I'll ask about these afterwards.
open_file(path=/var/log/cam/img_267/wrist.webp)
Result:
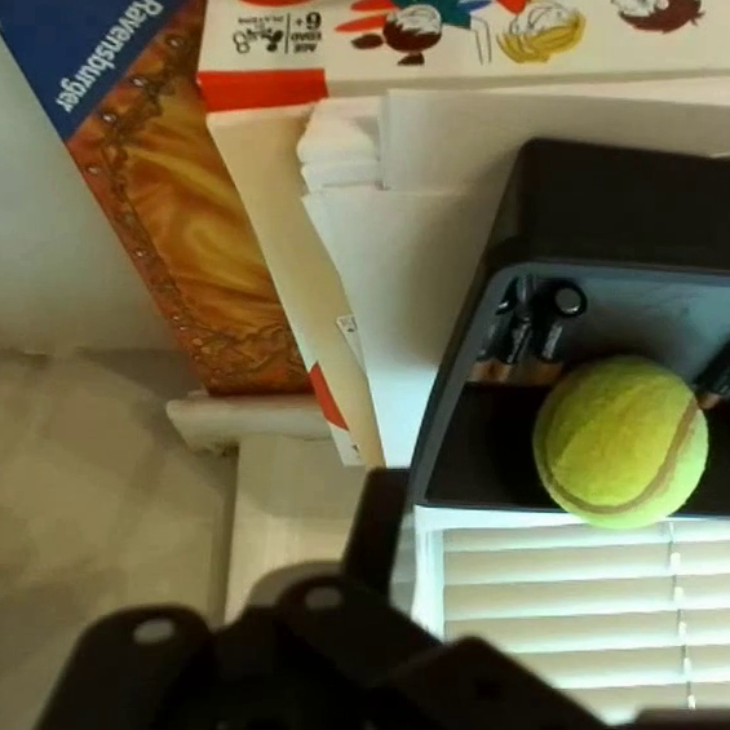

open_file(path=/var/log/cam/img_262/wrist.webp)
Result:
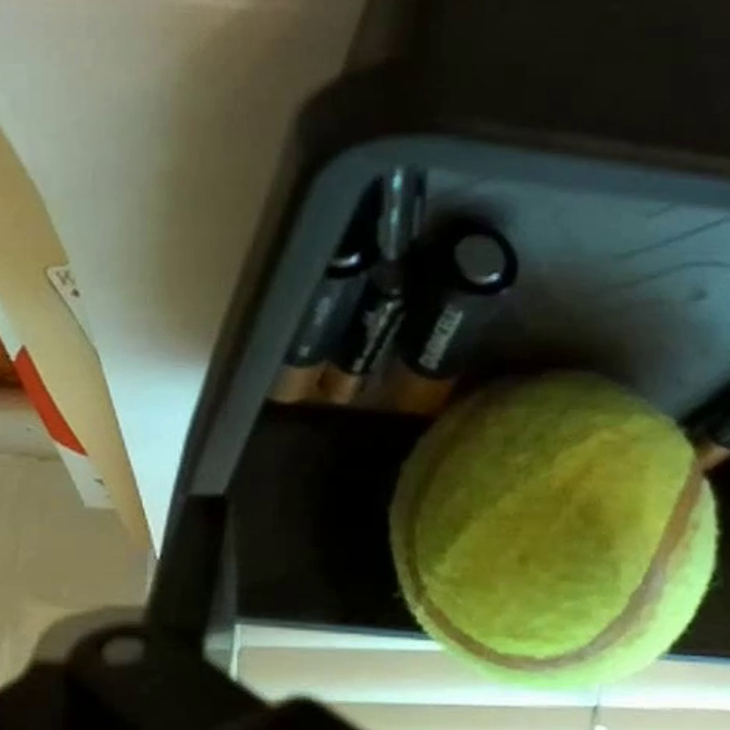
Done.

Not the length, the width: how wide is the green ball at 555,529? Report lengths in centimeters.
6 cm
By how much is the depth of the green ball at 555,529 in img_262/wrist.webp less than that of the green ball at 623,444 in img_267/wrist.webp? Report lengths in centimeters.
12 cm
